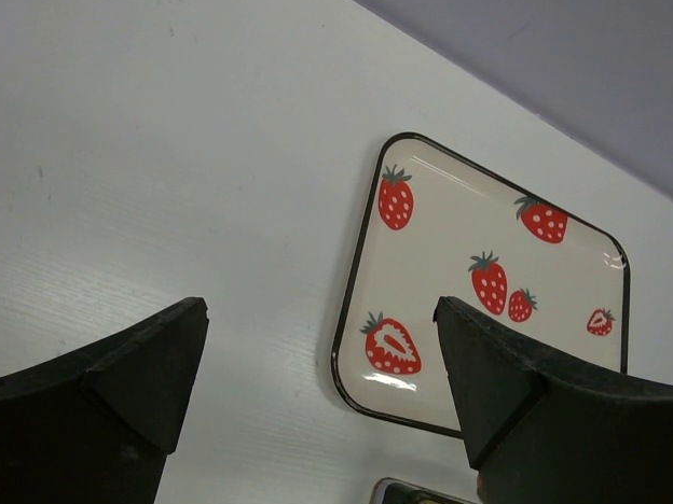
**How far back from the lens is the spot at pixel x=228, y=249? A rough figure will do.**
about 33 cm

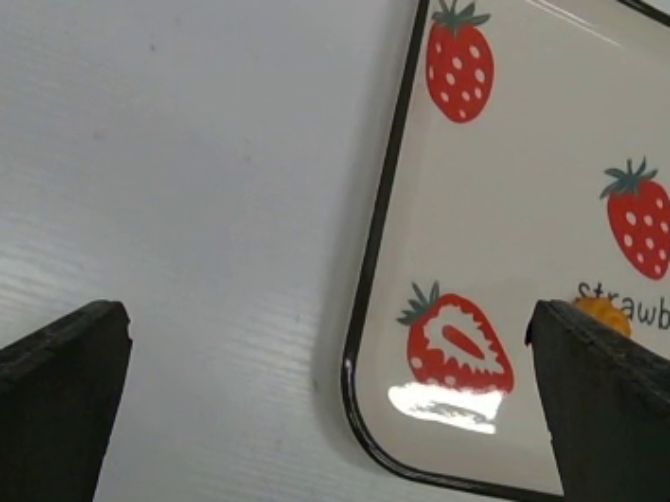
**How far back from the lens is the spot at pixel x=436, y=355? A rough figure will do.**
about 33 cm

